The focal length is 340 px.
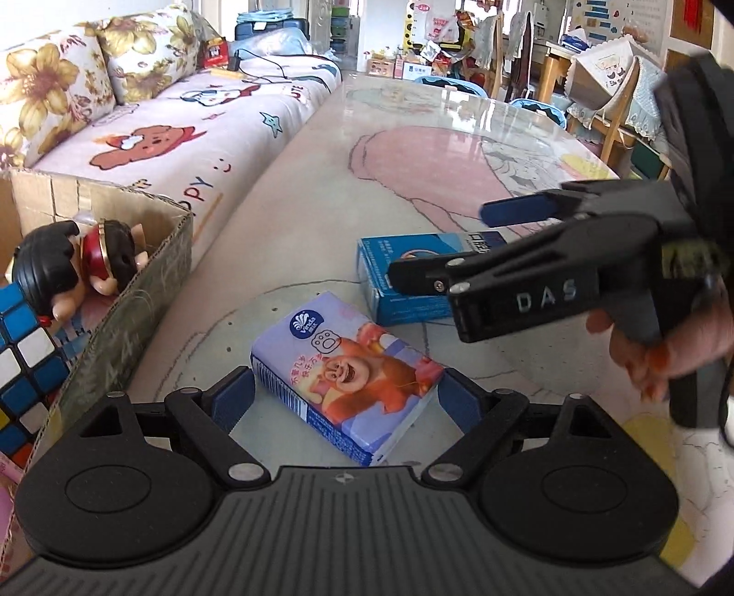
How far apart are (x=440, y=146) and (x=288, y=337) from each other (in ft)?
1.293

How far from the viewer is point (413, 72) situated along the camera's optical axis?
3060 millimetres

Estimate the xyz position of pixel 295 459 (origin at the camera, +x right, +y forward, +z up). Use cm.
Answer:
(-2.5, 14.5, -7.8)

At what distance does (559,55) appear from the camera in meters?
1.264

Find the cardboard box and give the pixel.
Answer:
(152, 275)

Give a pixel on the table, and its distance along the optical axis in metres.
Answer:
(311, 191), 0.317 metres

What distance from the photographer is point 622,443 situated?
55 millimetres

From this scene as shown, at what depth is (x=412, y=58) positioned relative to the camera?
297.9 centimetres

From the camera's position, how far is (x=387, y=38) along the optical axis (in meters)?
2.939

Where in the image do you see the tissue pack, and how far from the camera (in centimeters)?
(349, 380), 13.9 centimeters

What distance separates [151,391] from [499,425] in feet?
0.571

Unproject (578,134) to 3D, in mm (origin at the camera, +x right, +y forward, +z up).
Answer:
(1419, 1585, 977)

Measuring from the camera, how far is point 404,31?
112.29 inches

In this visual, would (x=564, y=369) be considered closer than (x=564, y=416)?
No

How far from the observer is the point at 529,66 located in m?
1.477

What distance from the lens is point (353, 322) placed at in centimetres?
16.0

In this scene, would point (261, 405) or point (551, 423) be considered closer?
point (551, 423)

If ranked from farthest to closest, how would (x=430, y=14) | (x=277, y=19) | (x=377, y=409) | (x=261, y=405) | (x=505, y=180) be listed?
(x=430, y=14) → (x=277, y=19) → (x=505, y=180) → (x=261, y=405) → (x=377, y=409)

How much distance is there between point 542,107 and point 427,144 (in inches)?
29.59

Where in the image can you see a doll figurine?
[77,266]

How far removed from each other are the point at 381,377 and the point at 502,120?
70.0 cm
